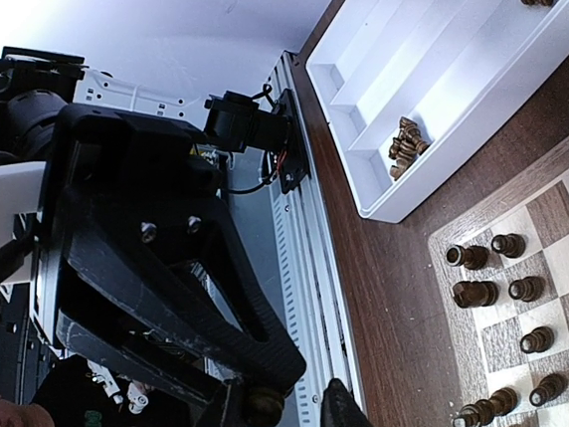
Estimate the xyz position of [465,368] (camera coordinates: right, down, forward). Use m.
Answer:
(0.124, 0.106, 0.193)

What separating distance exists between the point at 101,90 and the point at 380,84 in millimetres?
354

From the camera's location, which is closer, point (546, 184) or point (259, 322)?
point (259, 322)

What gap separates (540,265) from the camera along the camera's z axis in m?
0.160

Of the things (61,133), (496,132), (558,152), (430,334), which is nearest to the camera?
(61,133)

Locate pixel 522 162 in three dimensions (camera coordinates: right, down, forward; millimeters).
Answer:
(172, -36, 201)

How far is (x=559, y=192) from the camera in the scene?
6.04 inches

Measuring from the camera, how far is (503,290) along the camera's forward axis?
18.0 centimetres

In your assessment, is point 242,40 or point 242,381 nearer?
point 242,381

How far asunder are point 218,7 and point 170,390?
62.9 cm

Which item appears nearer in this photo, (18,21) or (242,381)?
(242,381)

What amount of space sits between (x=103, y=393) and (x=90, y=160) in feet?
3.377

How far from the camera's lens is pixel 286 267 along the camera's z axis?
486 mm

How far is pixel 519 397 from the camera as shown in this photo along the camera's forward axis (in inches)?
5.90

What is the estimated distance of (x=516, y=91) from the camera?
0.622ft

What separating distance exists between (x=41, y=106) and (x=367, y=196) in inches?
10.63

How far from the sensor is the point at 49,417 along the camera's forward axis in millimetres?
681

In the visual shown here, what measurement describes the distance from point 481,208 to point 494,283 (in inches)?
2.03

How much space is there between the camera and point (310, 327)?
0.406 meters

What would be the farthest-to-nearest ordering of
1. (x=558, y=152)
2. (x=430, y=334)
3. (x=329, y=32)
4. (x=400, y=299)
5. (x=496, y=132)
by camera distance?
1. (x=329, y=32)
2. (x=400, y=299)
3. (x=430, y=334)
4. (x=496, y=132)
5. (x=558, y=152)

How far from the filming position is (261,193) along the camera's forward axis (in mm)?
620

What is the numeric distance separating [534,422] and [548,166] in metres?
0.154

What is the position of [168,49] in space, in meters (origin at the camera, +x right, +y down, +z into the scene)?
(-0.231, -0.329, 0.596)
